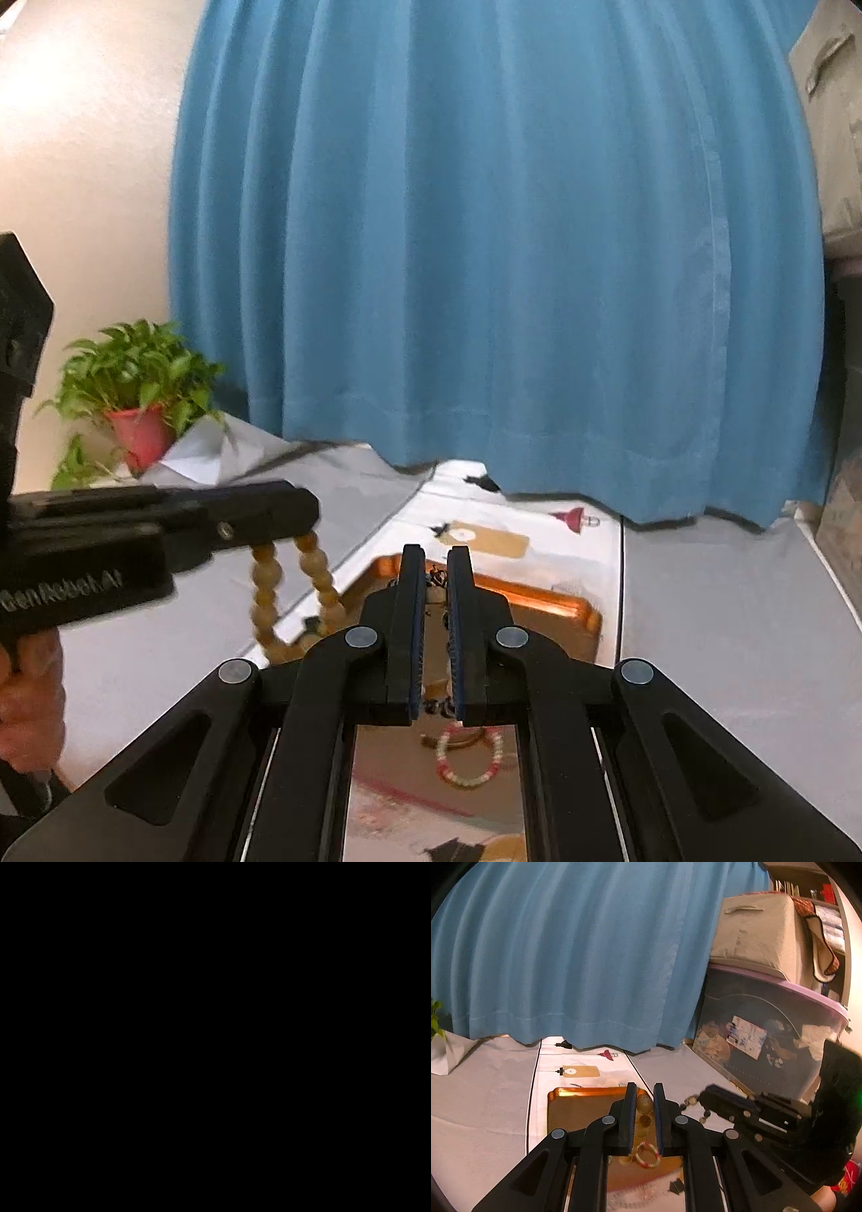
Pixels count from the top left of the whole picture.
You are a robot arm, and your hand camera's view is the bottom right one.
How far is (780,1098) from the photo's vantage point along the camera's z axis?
12.5 centimetres

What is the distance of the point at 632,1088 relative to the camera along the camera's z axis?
0.110 metres

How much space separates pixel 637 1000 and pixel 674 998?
180 mm

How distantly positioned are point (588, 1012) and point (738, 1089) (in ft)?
1.947

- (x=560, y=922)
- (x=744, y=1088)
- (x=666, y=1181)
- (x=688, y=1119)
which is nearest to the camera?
(x=688, y=1119)

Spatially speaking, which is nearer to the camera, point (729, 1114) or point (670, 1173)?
point (729, 1114)

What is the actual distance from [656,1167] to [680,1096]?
0.808ft

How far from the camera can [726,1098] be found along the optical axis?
0.412ft

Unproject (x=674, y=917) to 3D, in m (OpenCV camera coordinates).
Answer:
(0.097, -0.430, 0.432)

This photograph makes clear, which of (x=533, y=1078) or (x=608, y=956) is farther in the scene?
(x=608, y=956)

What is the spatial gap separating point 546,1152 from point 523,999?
53.4 centimetres

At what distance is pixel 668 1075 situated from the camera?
0.564 meters

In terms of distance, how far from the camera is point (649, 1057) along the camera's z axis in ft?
2.153

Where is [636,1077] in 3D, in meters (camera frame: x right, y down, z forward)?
(-0.026, 0.102, 0.513)

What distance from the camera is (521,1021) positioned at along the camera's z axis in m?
0.437

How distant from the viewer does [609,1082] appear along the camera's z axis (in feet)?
1.496

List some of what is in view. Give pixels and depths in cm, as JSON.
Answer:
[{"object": "blue curtain", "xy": [581, 951], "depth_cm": 42.7}, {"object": "storage bin", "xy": [767, 1045], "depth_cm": 45.2}, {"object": "copper tray", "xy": [579, 1109], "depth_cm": 34.1}]

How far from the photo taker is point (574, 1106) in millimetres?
341
